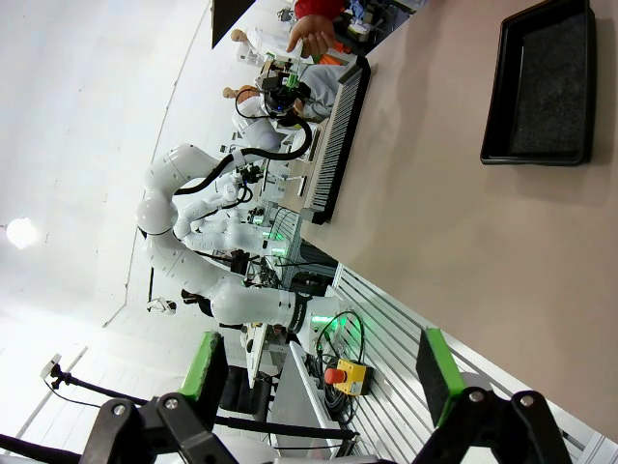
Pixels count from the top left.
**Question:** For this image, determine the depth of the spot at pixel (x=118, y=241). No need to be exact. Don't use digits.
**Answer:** four hundred seventy-five centimetres

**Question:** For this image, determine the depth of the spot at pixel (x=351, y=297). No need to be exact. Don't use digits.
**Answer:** one hundred three centimetres

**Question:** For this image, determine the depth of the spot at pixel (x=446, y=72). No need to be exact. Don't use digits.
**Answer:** forty-nine centimetres

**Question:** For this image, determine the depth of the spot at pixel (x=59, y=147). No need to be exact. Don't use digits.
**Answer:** four hundred sixteen centimetres

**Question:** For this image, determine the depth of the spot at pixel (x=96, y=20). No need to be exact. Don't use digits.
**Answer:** three hundred eighty-five centimetres

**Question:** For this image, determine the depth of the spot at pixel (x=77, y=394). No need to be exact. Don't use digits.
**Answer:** two hundred sixty-eight centimetres

